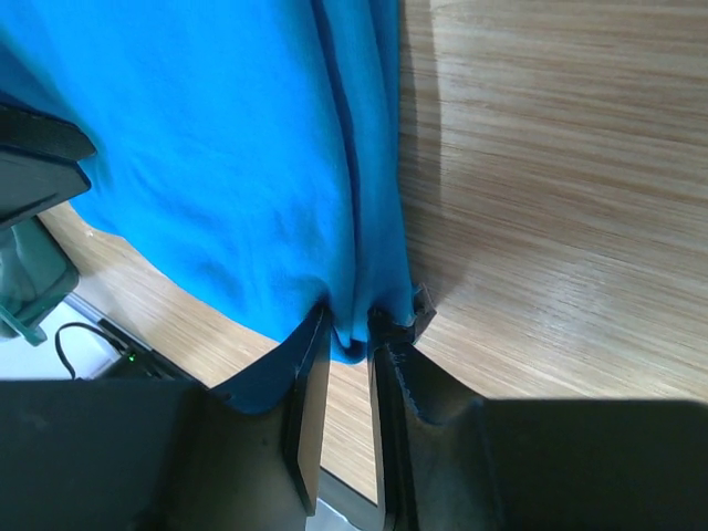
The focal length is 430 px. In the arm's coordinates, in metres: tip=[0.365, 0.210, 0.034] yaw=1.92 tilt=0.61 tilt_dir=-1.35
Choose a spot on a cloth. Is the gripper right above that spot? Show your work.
Cloth: pixel (239, 121)
Going straight down, the gripper lands at: (347, 317)
Error right in the image: about -0.040 m
Error up in the image: about 0.059 m
Image right, in the arm's axes = (cos(yaw), sin(yaw)) = (cos(1.92), sin(1.92)) = (-0.342, 0.940)
Image up, in the arm's axes = (-sin(yaw), cos(yaw)) = (-0.940, -0.342)
Move = error right * image right + error up * image up = -0.040 * (-0.342, 0.940) + 0.059 * (-0.940, -0.342) = (-0.042, -0.058) m
Goal = tip + move = (0.365, 0.210) + (-0.042, -0.058) = (0.323, 0.152) m
Distance to move = sqrt((-0.042)^2 + (-0.058)^2) = 0.072 m
Lined up (within 0.02 m)? 0.072 >= 0.02, so no
